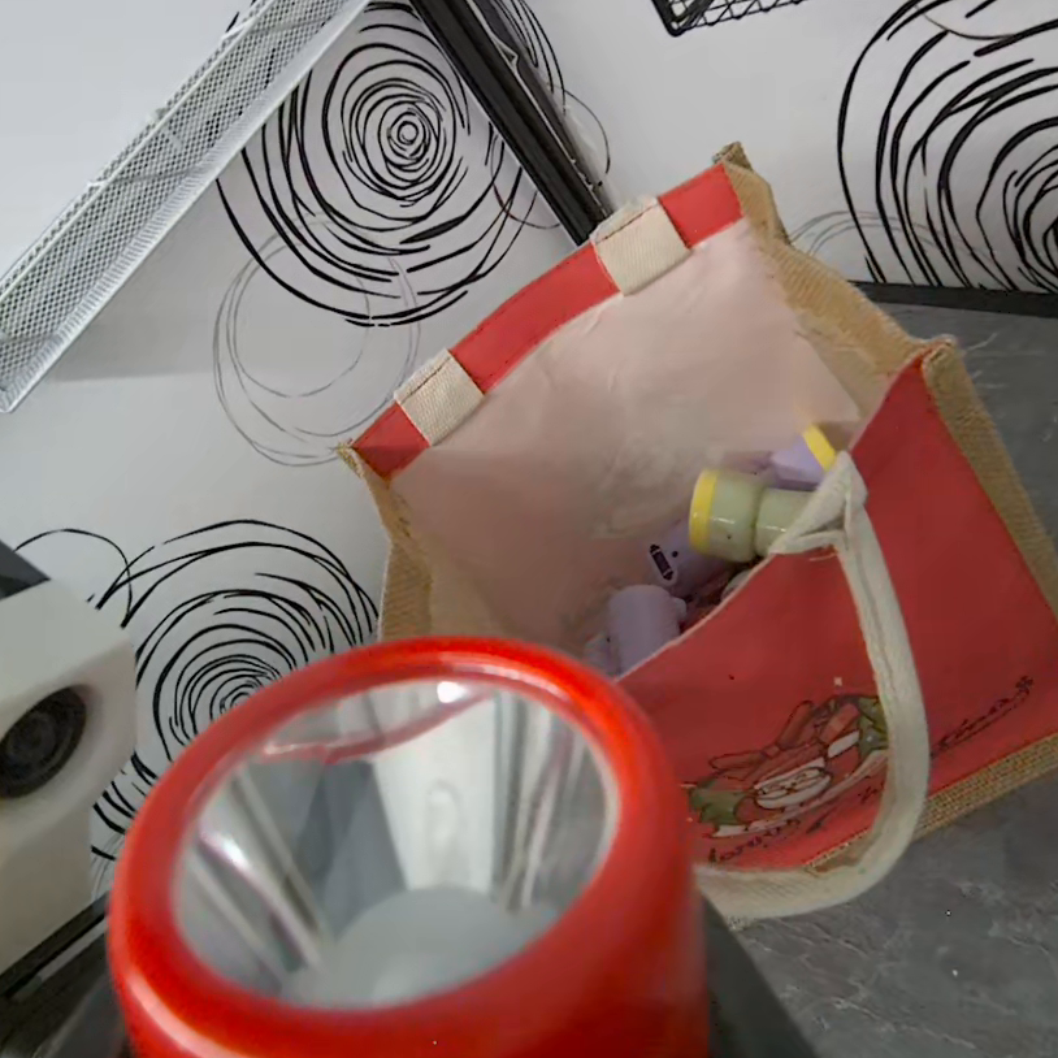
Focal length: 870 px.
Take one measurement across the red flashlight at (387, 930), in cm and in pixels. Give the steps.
Real size ≈ 4.5 cm
Edges: (109, 932), (699, 928)
Size in the image = √((699 - 109)² + (932 - 928)²) = 590 px
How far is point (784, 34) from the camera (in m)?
0.586
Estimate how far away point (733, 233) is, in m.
0.425
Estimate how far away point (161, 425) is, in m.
0.729
